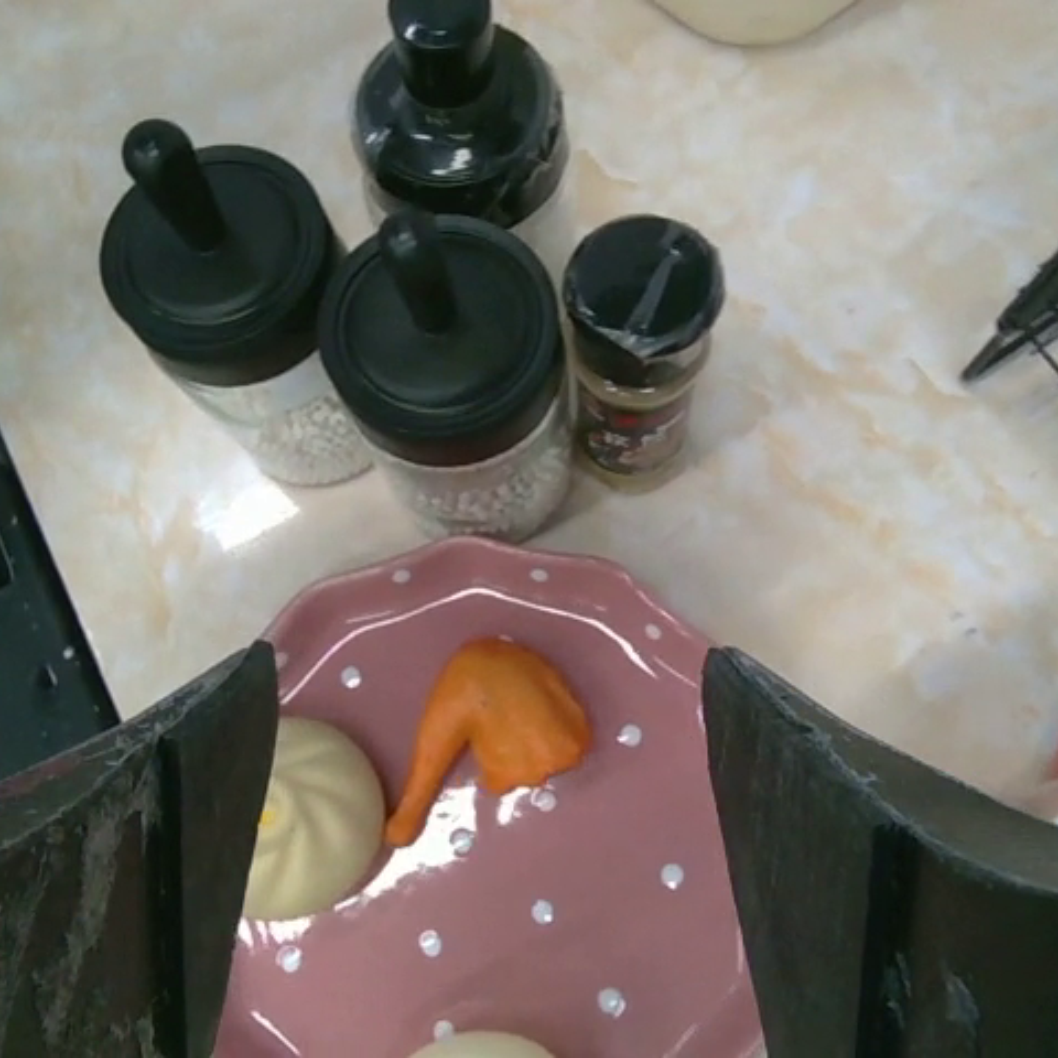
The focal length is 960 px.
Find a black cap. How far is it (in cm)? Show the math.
Location: (439, 318)
Edge pixels: (441, 217), (441, 463)
Span in the image = 463 - 217 = 246 px
Actual span ~ 6.3 cm
Distance = focal length * actual span / span in the image = 960 * 6.3 / 246 = 24.6 cm
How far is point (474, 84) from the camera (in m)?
0.238
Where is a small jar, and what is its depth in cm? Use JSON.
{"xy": [646, 292], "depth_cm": 23.8}
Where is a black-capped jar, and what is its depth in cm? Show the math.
Location: (457, 111)
Edge pixels: (353, 137), (567, 137)
Span in the image = 567 - 353 = 214 px
Actual span ~ 5.8 cm
Distance = focal length * actual span / span in the image = 960 * 5.8 / 214 = 26.0 cm
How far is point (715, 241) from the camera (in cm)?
36.0
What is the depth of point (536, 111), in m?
0.251
